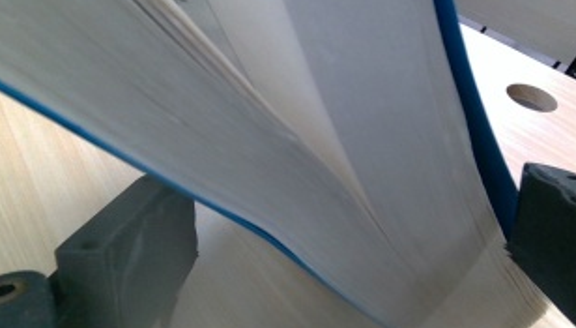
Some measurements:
What is the direct line distance between the spot at pixel (326, 306) and the spot at pixel (492, 85)? Use cm. A rough figure will do.
~30 centimetres
What is the direct line distance between the spot at pixel (245, 255) and the spot at pixel (259, 319)? Use cm. A rough figure will do.
~4 centimetres
What is the direct line distance between the spot at pixel (77, 152) and the spot at pixel (96, 190)? Use cm. A rough figure will do.
~4 centimetres
Camera-to-spot at pixel (245, 255) range? Use cm. A rough figure will do.
~23 centimetres
